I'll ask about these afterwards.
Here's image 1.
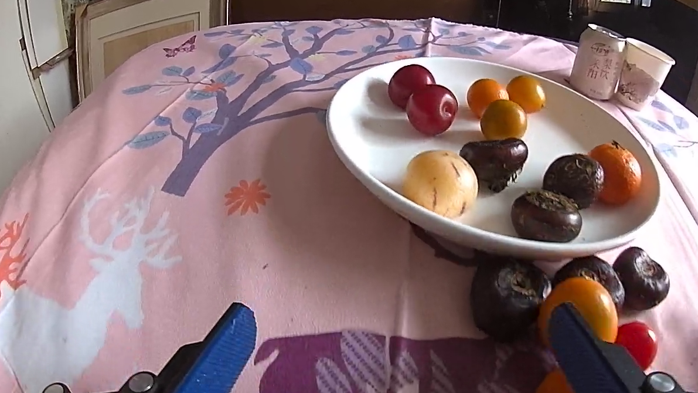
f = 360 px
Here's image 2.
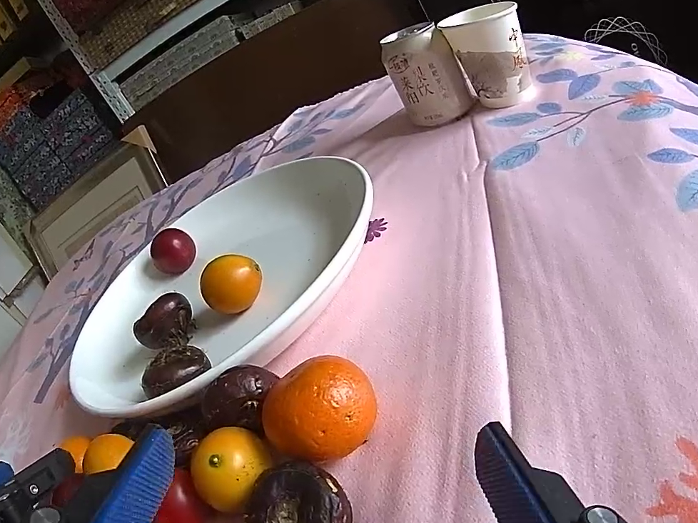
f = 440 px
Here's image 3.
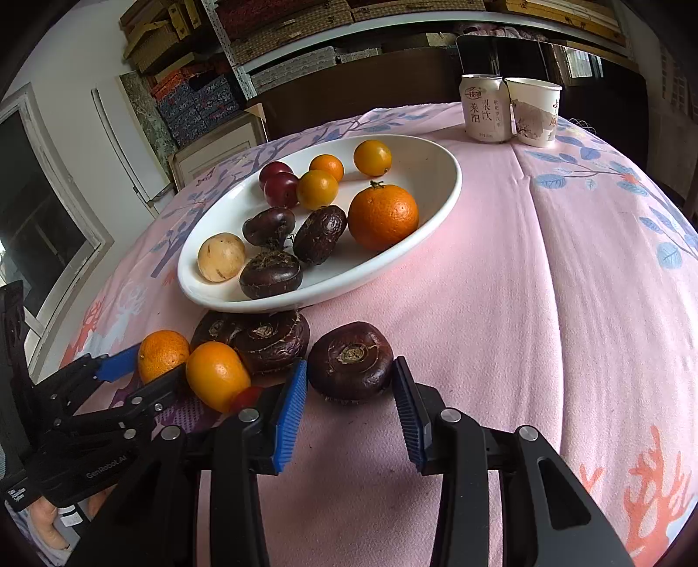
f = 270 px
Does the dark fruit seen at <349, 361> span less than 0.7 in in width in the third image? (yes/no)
No
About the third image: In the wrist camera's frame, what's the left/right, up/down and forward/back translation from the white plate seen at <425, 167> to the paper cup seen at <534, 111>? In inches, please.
Right by 6 in, up by 4 in and back by 1 in
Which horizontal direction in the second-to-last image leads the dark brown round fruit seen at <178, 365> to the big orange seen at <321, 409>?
Right
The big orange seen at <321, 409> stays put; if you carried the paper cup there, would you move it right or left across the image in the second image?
Left
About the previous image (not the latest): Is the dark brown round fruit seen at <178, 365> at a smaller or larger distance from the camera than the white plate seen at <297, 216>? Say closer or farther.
Closer
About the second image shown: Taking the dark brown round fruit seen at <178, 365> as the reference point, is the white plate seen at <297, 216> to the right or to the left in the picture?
Right
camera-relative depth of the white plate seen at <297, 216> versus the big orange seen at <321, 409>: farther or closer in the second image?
Farther
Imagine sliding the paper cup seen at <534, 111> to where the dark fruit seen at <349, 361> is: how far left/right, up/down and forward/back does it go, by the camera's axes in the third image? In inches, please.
Left by 8 in, down by 9 in and back by 3 in
